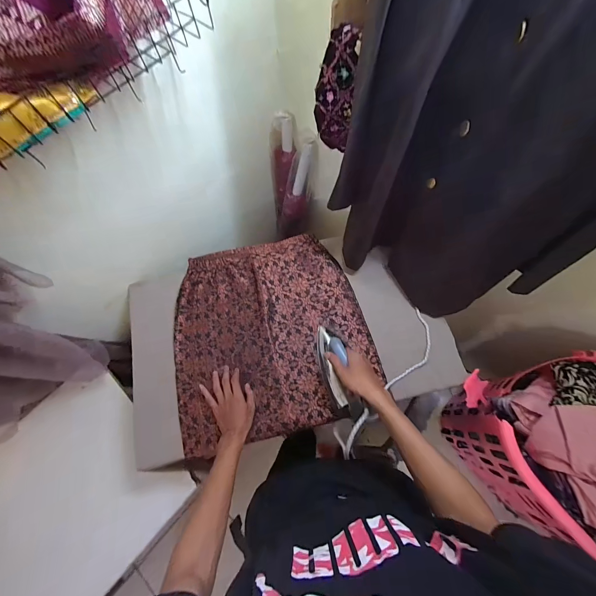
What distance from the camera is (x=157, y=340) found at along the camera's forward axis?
76.7cm

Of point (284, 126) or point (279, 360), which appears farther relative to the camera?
point (284, 126)

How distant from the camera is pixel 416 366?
0.671 m

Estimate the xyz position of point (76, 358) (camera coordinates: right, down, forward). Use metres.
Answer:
(-0.573, 0.156, 0.727)

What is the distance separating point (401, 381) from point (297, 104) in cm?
78.6

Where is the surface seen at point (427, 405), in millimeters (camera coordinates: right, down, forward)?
(467, 387, 1023)

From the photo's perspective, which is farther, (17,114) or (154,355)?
(154,355)

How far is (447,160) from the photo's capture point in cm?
46.9

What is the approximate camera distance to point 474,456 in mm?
767

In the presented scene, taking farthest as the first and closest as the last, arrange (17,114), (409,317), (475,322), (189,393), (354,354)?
(475,322) → (409,317) → (189,393) → (354,354) → (17,114)

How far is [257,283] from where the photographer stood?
0.761m

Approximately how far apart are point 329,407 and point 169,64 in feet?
2.518

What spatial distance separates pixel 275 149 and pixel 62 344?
2.589ft

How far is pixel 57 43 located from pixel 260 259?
526 millimetres

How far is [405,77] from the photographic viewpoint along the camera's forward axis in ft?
1.314

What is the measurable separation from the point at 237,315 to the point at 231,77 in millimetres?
561

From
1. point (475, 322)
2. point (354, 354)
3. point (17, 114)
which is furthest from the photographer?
point (475, 322)

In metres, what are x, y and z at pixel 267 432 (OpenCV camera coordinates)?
(-0.067, 0.300, 0.629)

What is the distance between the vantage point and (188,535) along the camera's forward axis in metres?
0.390

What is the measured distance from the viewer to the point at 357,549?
1.067 ft

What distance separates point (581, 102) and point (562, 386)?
1.823ft

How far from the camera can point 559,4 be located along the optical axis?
29.1 cm

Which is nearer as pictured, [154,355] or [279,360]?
[279,360]
